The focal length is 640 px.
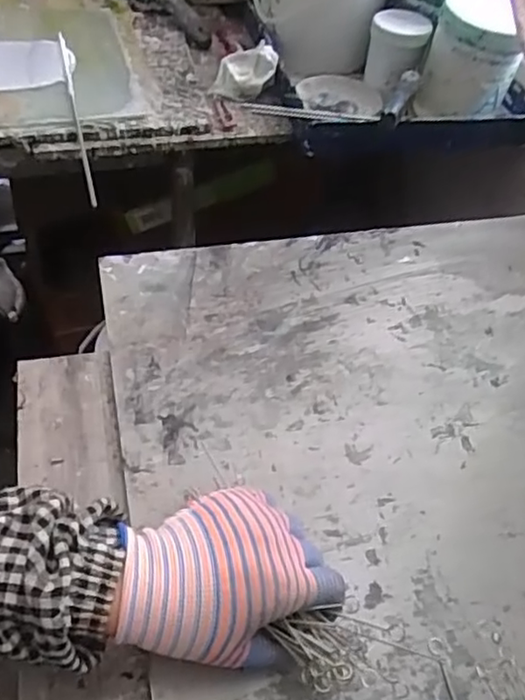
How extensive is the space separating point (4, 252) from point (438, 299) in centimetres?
116.1

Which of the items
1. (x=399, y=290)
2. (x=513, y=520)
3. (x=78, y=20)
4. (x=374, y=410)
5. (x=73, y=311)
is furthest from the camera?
(x=73, y=311)

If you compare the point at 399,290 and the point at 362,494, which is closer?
the point at 362,494

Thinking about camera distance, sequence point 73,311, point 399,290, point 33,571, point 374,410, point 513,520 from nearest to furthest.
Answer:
point 33,571, point 513,520, point 374,410, point 399,290, point 73,311

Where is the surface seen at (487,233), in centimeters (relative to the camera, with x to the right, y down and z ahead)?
(23.4, -12.1, 66.6)

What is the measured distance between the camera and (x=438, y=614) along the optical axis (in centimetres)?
41.5

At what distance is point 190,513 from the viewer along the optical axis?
0.381 meters

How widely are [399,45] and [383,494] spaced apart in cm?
57.8

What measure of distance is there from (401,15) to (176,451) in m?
0.623

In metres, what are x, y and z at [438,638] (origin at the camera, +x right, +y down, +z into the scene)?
(0.114, 0.187, 0.406)

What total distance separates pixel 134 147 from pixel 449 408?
0.490m

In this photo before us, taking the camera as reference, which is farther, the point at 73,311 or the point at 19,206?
the point at 73,311

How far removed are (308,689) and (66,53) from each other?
2.637ft

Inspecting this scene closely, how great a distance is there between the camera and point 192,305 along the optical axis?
0.586 m

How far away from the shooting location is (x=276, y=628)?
14.24 inches

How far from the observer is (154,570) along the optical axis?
0.349 m

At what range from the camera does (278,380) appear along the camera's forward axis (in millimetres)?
534

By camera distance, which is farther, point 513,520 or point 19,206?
point 19,206

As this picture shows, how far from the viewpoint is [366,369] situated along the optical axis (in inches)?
21.50

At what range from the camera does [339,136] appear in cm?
76.5

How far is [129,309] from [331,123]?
347 mm

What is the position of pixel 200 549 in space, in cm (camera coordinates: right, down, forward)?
(-3.5, 11.5, 36.0)

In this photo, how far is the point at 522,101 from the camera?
0.823 metres
